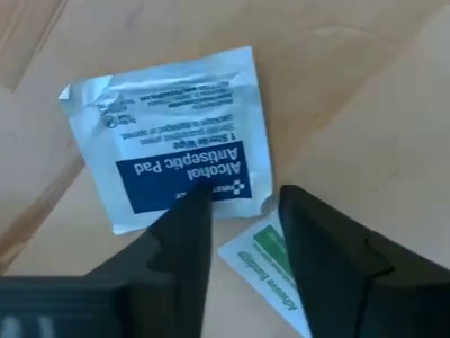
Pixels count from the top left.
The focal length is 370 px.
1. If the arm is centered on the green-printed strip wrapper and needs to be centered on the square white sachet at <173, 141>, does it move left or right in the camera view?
left
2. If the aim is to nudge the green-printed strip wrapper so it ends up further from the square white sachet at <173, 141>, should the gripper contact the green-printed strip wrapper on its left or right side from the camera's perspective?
left
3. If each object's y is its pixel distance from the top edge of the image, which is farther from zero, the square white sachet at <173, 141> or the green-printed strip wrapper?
the green-printed strip wrapper
